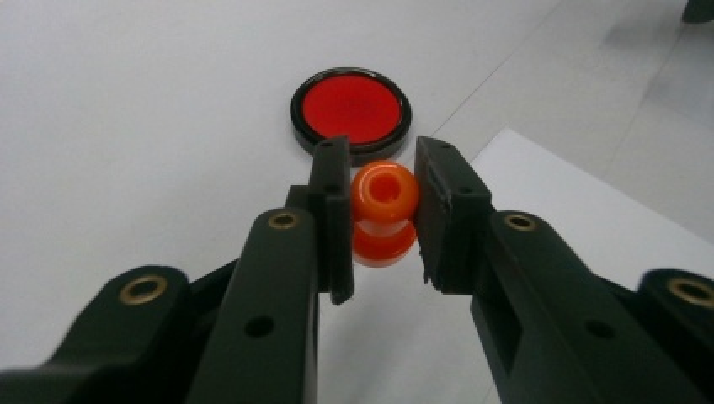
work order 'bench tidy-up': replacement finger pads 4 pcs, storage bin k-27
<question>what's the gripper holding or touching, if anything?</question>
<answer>it has a shiny orange, rounded object between its fingers.</answer>
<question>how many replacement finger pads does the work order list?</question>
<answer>it lists 4 pcs of replacement finger pads.</answer>
<question>depth of the point at (202, 253)
Tell me briefly.</question>
<answer>Somewhere near 16.5 cm.</answer>
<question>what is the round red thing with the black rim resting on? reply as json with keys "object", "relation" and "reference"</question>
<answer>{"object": "round red thing with a black rim", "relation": "on", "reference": "pale surface"}</answer>
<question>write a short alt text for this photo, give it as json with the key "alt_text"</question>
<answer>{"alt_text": "view from above a dark gripper working over a pale surface"}</answer>
